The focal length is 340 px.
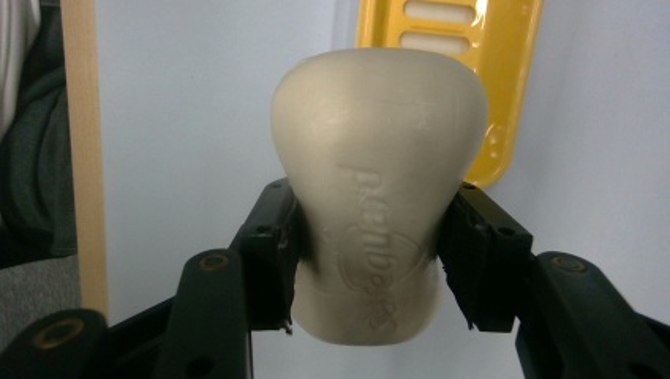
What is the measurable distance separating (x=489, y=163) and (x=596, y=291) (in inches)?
5.94

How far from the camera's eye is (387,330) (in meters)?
0.092

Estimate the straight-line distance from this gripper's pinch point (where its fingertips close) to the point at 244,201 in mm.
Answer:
141

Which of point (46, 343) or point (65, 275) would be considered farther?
point (65, 275)

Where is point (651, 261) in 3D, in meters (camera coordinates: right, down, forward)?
(0.234, 0.053, 0.252)

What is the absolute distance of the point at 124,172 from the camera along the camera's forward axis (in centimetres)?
22.9

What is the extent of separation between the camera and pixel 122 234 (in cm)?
23.9

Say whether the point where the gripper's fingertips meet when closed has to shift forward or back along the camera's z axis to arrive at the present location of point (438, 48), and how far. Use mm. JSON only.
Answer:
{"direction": "forward", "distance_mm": 93}

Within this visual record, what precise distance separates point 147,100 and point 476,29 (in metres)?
0.207

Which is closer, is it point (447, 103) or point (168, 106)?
point (447, 103)

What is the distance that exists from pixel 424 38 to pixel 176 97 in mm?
158

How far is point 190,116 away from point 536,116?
226 millimetres

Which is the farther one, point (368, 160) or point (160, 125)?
point (160, 125)

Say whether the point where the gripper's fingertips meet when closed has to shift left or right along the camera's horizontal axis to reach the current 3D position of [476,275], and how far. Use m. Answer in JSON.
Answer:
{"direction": "right", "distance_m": 0.023}

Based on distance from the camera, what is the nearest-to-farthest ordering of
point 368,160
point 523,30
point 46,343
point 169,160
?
point 46,343, point 368,160, point 523,30, point 169,160

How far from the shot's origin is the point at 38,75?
268 mm

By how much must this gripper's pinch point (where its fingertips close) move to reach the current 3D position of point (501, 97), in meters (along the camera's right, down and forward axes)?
(0.087, -0.059, 0.083)

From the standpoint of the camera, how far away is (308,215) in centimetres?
8.6

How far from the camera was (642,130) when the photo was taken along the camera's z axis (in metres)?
0.228

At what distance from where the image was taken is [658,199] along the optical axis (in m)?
0.240

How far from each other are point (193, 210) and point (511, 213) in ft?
0.726

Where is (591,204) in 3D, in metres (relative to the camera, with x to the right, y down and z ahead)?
(0.181, 0.011, 0.240)

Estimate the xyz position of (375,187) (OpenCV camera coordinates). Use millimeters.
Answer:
(9, 0, 76)

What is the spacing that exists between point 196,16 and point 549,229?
0.901ft

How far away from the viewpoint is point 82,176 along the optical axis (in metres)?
0.248

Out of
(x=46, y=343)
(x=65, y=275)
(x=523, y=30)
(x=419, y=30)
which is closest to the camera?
(x=46, y=343)

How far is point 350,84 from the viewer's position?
2.82 inches
